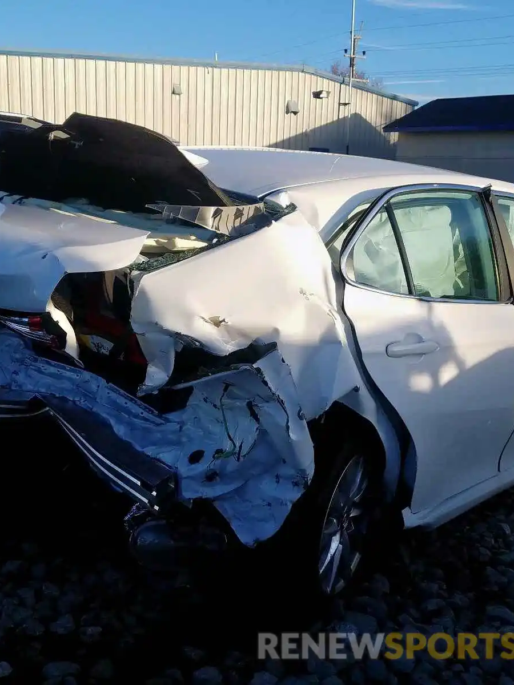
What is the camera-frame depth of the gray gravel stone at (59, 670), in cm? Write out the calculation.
Edges: (42, 672), (80, 669)
Actual size parallel to the image plane ≈ 12.8 cm
Apparent size = √((80 − 42)² + (672 − 669)²) = 38 px
Focal length ≈ 750 px
Depth = focal length × actual size ÷ apparent size = 750 × 12.8 ÷ 38 = 252.6 cm
